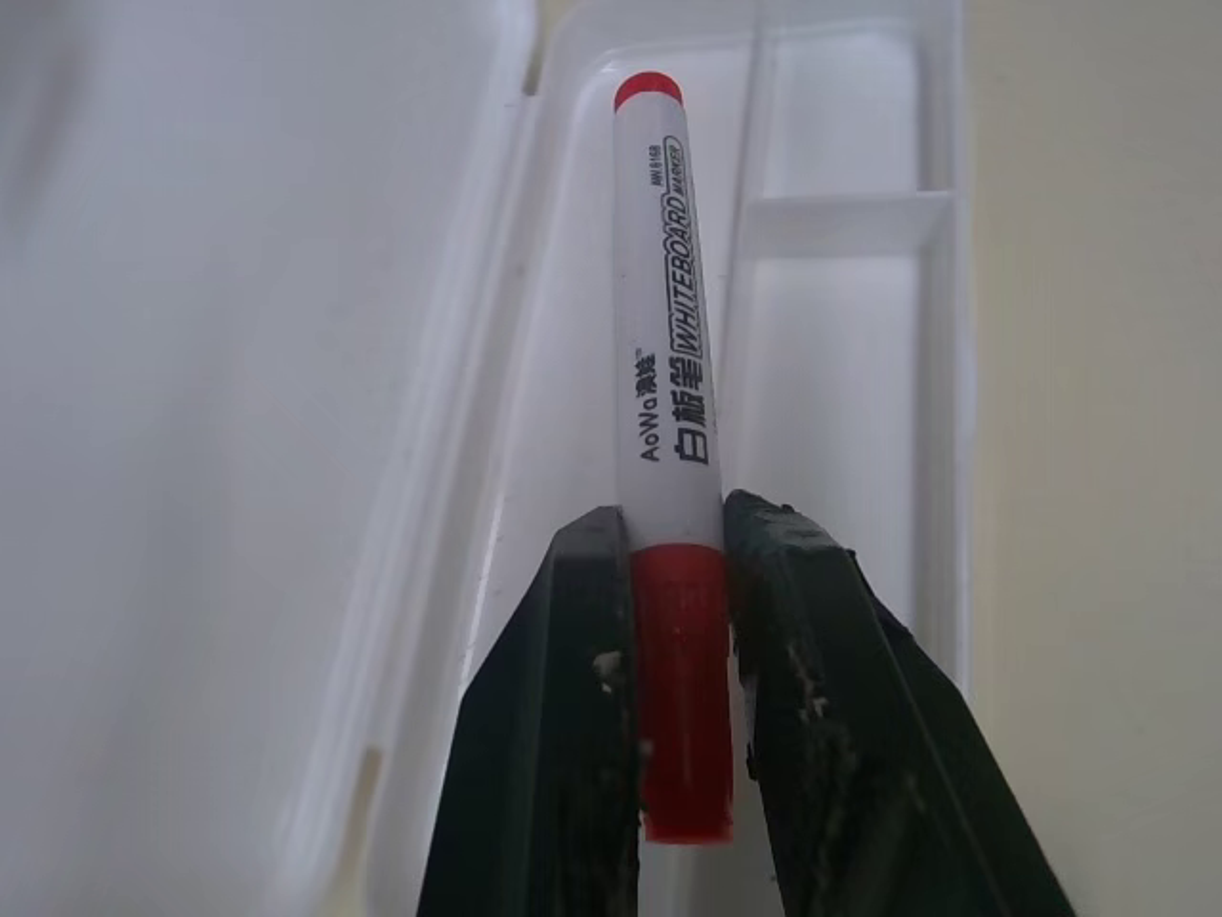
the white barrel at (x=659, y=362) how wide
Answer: Around 1.3cm across.
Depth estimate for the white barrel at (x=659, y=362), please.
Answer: It's 10.4cm away.
